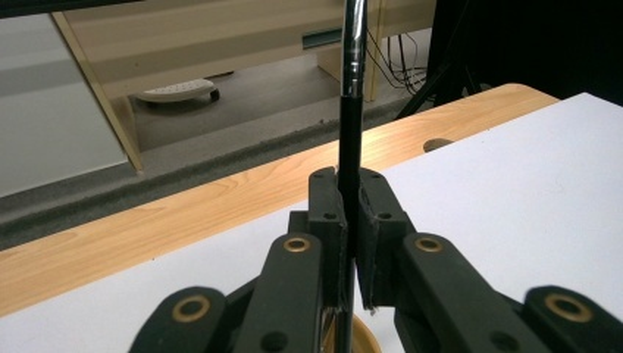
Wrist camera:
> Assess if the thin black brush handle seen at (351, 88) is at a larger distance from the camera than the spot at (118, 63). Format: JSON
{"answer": false}
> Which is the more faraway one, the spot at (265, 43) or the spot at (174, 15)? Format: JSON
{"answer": "spot at (265, 43)"}
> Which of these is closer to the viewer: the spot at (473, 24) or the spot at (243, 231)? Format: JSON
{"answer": "spot at (243, 231)"}
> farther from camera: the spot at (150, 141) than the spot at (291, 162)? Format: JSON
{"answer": true}
